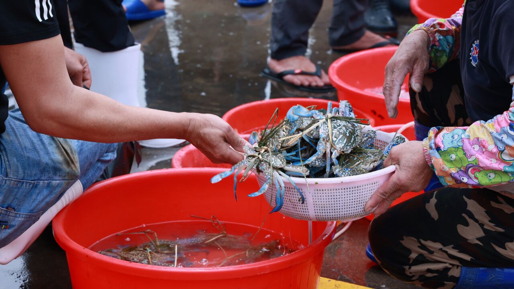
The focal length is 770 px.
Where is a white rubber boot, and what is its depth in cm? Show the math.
Pixel: (119, 80)
Opposite edges: (75, 42), (167, 147)
Apparent size = sqrt((167 - 75)^2 + (147 - 42)^2) = 140 px
Real size ≈ 38.2 cm
Depth = focal length * real size / apparent size = 770 * 38.2 / 140 = 210.1 cm
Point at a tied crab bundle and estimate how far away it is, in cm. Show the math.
Pixel: (309, 149)
Opposite edges: (212, 177), (403, 137)
Apparent size = sqrt((403 - 212)^2 + (177 - 137)^2) = 195 px
Real size ≈ 36.5 cm
Depth = focal length * real size / apparent size = 770 * 36.5 / 195 = 144.1 cm
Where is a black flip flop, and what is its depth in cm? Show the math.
Pixel: (298, 72)
Opposite edges: (262, 71), (334, 87)
Apparent size = sqrt((334 - 262)^2 + (87 - 71)^2) = 74 px
Real size ≈ 25.4 cm
Depth = focal length * real size / apparent size = 770 * 25.4 / 74 = 264.3 cm
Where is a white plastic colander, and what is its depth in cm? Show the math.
Pixel: (332, 192)
Opposite edges: (272, 206), (394, 169)
Apparent size = sqrt((394 - 272)^2 + (206 - 169)^2) = 127 px
Real size ≈ 22.9 cm
Depth = focal length * real size / apparent size = 770 * 22.9 / 127 = 138.8 cm
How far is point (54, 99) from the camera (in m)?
1.367
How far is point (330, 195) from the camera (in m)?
1.373
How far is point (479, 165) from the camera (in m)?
1.316
